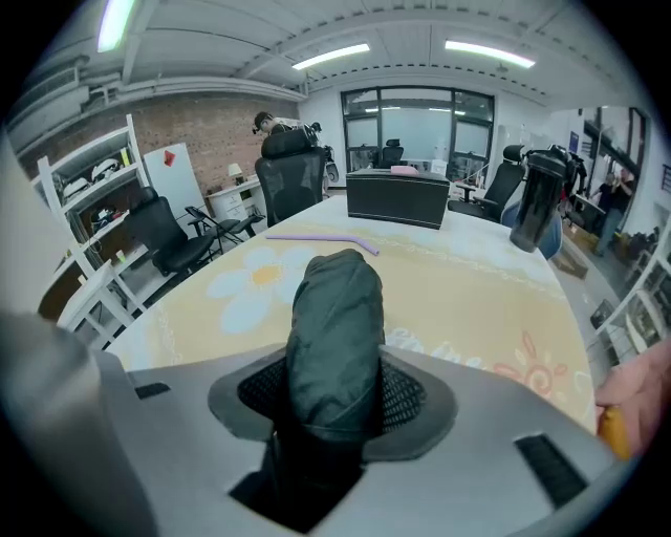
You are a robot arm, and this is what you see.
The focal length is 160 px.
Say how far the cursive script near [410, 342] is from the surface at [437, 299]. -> Somewhere around 0.069 m.
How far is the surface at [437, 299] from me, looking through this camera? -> Close to 0.166 m.
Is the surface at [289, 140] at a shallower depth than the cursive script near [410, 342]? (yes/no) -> No.
